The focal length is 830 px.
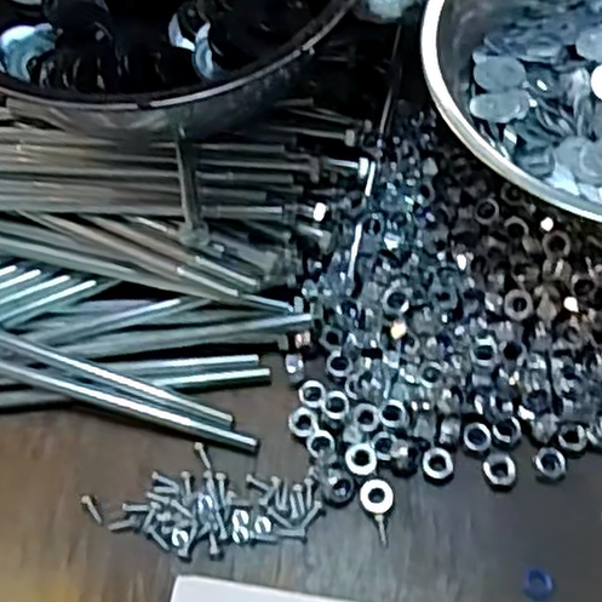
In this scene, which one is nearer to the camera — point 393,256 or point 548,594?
point 548,594

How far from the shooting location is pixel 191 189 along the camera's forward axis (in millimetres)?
459

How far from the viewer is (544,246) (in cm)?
44.7

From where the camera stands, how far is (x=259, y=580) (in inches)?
16.50

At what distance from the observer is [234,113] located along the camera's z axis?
1.515 ft

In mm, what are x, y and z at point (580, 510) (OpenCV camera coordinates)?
(143, 107, 422)

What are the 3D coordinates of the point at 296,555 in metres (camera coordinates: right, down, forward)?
(-0.002, 0.127, 0.422)

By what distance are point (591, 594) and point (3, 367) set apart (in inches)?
13.00

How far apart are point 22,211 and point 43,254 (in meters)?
0.029

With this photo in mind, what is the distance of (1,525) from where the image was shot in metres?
0.441

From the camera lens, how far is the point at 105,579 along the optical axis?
423 millimetres

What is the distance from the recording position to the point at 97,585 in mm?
423

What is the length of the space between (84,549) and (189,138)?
224 millimetres

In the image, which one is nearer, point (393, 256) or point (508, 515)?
point (508, 515)

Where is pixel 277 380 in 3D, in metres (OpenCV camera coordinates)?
(-0.012, 0.044, 0.467)

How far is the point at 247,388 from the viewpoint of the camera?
1.536ft

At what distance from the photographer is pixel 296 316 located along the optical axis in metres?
0.462

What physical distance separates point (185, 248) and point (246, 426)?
0.102 metres

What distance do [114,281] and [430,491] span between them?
8.42 inches

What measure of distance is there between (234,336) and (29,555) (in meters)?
0.152
